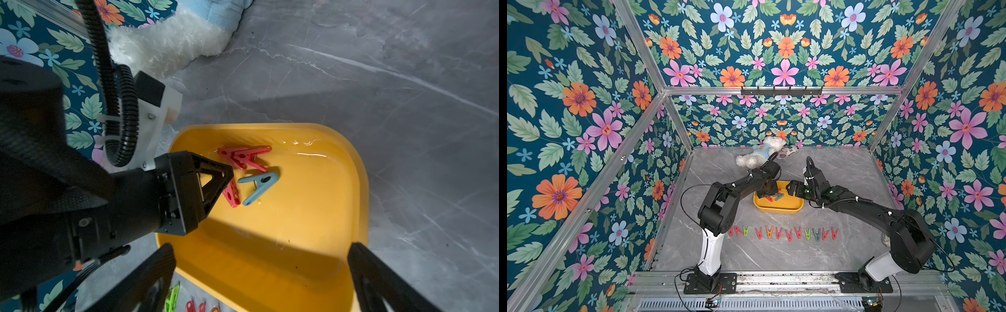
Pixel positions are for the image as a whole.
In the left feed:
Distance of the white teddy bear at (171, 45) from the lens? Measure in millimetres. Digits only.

239

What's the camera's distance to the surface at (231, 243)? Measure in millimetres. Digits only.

249

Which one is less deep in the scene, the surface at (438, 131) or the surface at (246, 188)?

surface at (438, 131)

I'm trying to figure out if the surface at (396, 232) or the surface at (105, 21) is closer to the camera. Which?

surface at (396, 232)

